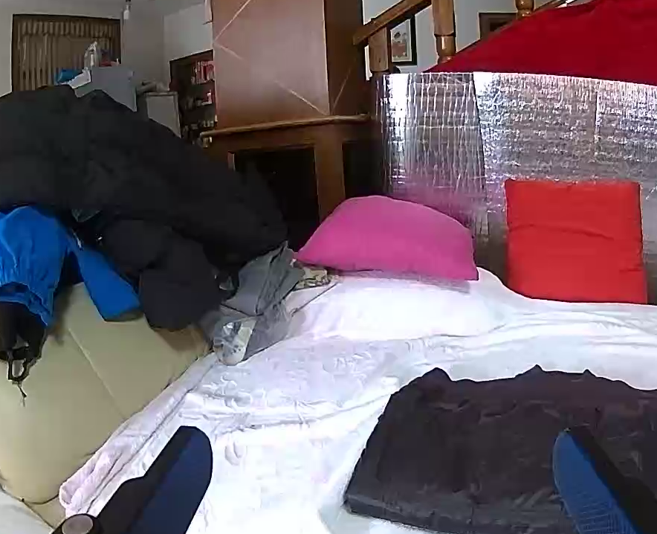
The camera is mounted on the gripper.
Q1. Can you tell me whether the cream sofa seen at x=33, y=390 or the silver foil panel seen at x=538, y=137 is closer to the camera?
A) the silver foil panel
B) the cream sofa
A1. B

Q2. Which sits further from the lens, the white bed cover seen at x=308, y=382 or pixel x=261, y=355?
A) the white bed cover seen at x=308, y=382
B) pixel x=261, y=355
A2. B

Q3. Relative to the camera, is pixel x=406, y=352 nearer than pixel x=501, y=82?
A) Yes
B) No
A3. A

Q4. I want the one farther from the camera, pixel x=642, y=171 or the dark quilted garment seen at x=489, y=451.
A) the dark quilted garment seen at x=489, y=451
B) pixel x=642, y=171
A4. B

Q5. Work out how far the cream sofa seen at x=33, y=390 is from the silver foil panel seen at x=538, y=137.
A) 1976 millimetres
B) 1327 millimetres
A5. B

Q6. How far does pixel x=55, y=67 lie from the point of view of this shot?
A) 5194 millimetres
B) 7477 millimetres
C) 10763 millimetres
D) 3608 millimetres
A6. D

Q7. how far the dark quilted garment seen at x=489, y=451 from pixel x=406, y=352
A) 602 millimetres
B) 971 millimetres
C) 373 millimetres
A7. C

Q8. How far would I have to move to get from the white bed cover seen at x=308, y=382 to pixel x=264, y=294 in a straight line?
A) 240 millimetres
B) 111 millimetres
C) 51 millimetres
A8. A

